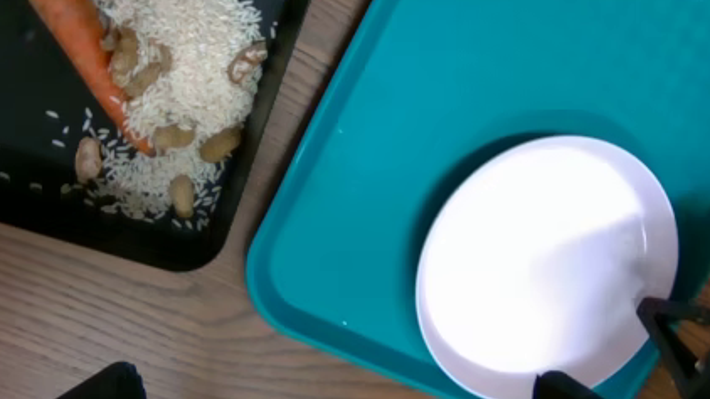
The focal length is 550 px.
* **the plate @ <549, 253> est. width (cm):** 19.0
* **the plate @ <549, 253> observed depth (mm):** 368
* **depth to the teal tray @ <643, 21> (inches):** 13.7
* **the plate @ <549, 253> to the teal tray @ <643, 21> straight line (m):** 0.161
